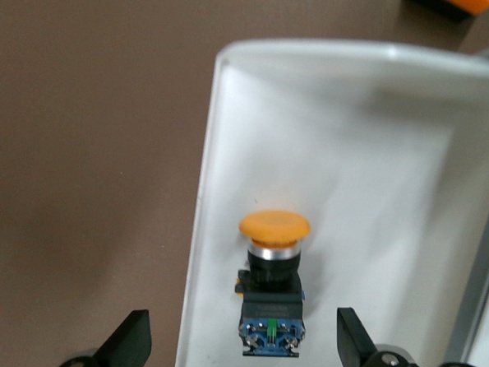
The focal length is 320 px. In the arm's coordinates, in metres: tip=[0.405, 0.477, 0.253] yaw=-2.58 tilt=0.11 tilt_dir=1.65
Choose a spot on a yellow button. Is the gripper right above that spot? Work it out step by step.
Yellow button: at (273, 228)
Spot straight below the gripper: (248, 291)
Offset right in the picture ≈ 0.015 m
Offset up in the picture ≈ 0.038 m
Picture right, in the arm's axes = (cos(yaw), sin(yaw)) = (cos(-2.58), sin(-2.58)) = (-0.846, -0.533)
Picture up, in the arm's axes = (-sin(yaw), cos(yaw)) = (0.533, -0.846)
Move = offset right × picture right + offset up × picture up = 0.015 × (-0.846, -0.533) + 0.038 × (0.533, -0.846) = (0.008, -0.040) m
Goal = tip + move = (0.405, 0.477) + (0.008, -0.040) = (0.413, 0.437) m
Length of the move = √(0.008² + (-0.040)²) = 0.041 m
Lined up (within 0.02 m)? 0.041 ≥ 0.02, so no
